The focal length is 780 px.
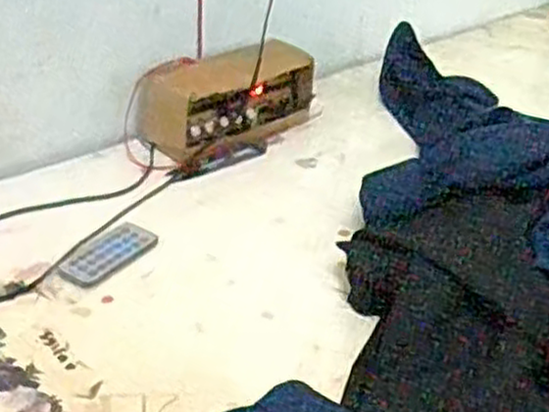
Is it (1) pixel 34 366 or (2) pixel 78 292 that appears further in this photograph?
(2) pixel 78 292

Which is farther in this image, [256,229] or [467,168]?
[256,229]

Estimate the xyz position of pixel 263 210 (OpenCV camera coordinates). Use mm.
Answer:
(-10, 4, 702)

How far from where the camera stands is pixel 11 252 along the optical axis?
63.1cm

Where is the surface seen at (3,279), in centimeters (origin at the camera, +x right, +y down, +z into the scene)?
(-21.3, 5.7, 60.4)

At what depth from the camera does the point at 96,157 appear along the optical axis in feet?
2.511

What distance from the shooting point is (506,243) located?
1.783 feet

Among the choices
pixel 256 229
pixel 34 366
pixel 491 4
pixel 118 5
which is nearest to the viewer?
pixel 34 366

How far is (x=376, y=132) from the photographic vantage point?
851mm

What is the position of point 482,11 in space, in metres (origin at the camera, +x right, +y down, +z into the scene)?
(0.301, -0.282, 1.134)

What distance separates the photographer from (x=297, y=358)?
0.558 m

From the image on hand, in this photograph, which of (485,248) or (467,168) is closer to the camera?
(485,248)

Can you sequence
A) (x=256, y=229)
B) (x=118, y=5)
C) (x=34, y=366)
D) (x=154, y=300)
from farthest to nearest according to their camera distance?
(x=118, y=5), (x=256, y=229), (x=154, y=300), (x=34, y=366)

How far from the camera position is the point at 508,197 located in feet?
1.902

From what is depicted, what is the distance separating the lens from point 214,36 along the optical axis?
32.39 inches

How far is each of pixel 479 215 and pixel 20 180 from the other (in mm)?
422

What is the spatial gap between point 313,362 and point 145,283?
15.1cm

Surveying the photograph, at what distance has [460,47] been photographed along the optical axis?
1.088 m

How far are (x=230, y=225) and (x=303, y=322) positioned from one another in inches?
5.24

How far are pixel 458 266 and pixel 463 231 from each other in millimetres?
37

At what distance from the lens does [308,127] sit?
846mm

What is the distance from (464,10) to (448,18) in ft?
0.113

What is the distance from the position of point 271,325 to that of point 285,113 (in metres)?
0.319
